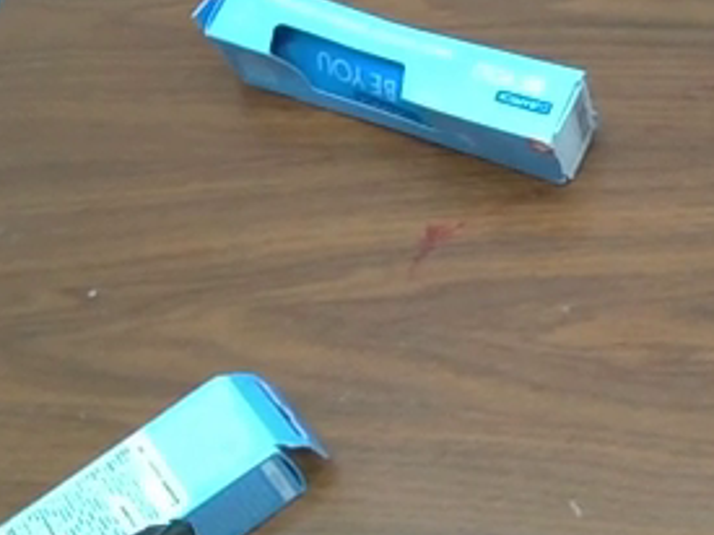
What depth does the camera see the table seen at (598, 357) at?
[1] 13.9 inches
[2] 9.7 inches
1
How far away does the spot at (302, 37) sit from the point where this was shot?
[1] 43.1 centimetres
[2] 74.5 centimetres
1
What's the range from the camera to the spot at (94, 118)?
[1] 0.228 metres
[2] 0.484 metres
2
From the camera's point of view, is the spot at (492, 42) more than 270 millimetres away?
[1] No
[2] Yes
2
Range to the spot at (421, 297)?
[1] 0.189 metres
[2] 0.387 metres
2
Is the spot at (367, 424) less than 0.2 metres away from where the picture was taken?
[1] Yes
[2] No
2
